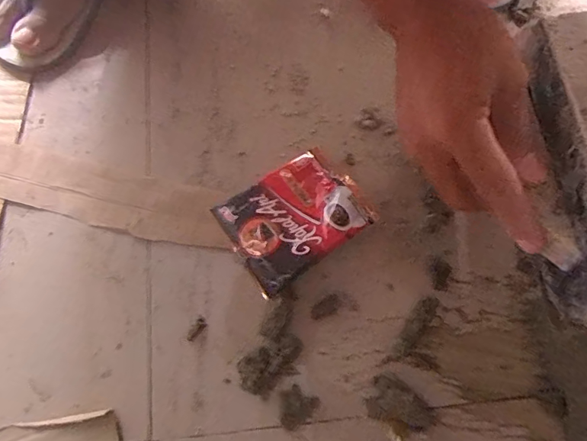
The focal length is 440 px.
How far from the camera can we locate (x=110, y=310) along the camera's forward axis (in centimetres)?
34.0

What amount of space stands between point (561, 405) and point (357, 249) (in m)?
0.181

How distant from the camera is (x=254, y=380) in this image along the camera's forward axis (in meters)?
0.316

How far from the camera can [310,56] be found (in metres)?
0.417

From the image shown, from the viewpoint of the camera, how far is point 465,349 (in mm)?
338

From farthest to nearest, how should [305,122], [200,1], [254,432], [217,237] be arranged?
[200,1]
[305,122]
[217,237]
[254,432]

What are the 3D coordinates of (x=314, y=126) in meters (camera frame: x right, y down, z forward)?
(0.019, -0.084, 0.391)

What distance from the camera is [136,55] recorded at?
0.407m

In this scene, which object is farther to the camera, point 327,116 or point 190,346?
point 327,116

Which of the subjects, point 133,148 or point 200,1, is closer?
point 133,148

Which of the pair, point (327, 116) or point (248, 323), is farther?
point (327, 116)

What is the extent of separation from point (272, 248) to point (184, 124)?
143 millimetres

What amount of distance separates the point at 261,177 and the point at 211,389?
171mm

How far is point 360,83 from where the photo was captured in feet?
1.333

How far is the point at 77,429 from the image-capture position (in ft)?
1.015

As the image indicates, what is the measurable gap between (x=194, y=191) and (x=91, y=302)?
119mm

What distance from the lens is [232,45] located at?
41.7cm

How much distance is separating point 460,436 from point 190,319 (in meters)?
0.215

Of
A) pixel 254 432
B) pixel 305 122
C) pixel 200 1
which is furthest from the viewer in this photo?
pixel 200 1

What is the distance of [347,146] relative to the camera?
0.387 m

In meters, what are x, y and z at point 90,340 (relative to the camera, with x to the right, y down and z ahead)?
(-0.154, 0.091, 0.333)

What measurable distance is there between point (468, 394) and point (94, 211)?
325 millimetres

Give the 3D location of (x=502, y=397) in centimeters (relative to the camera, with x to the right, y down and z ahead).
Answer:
(15.5, 13.1, 32.7)
